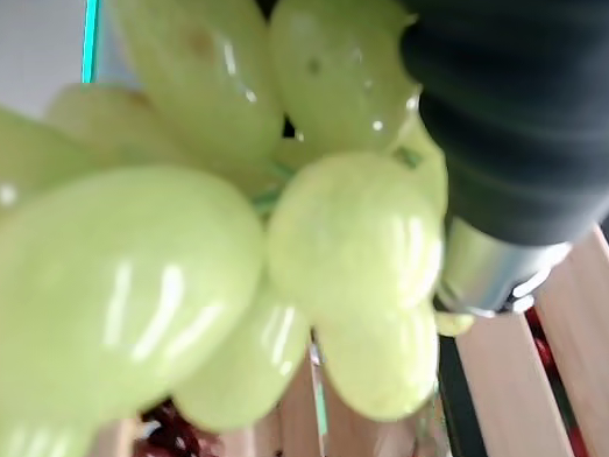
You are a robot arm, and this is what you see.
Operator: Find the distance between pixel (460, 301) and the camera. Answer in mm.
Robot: 93 mm
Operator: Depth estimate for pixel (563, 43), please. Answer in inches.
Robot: 1.7 in
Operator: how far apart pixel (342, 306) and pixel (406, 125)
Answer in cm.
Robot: 4.0 cm
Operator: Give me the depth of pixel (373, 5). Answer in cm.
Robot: 6.4 cm
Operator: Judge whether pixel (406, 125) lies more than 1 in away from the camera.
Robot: yes
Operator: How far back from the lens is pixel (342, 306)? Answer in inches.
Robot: 2.8 in
